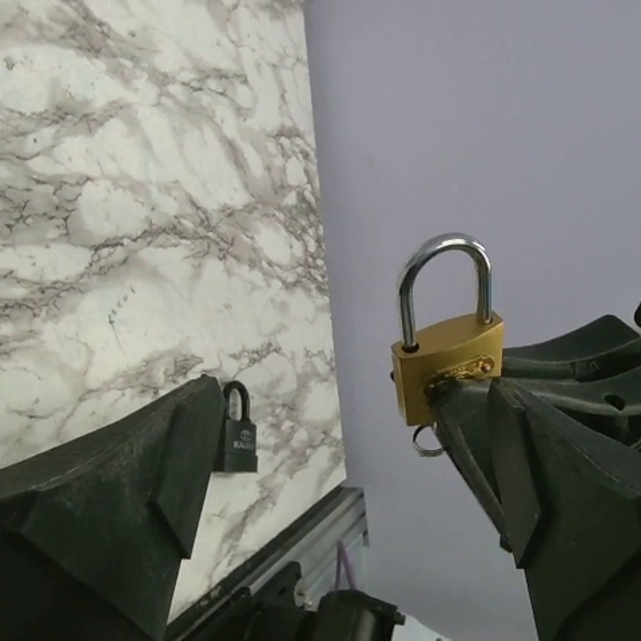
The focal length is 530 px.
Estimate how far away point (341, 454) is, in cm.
76.1
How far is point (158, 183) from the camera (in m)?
0.451
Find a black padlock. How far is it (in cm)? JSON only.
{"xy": [237, 441], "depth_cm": 49.0}
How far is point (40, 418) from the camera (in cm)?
33.5
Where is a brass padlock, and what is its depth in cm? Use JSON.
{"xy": [460, 347], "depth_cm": 16.2}
